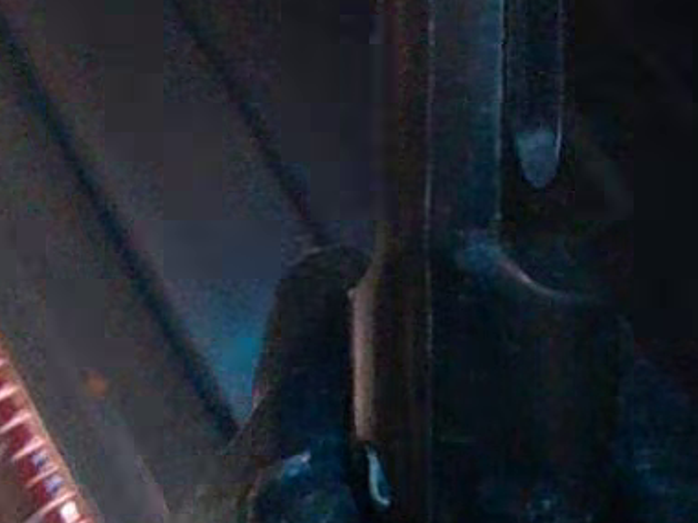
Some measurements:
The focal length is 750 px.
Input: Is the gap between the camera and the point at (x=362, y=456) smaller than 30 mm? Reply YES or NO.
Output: NO
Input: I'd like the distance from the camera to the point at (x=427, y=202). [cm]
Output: 5.9 cm or so.
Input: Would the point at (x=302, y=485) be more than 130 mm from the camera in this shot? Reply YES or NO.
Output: NO
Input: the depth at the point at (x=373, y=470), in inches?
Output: 2.4 in.
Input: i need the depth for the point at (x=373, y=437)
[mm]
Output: 61 mm.
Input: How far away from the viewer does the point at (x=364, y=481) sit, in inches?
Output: Approximately 2.4 in.
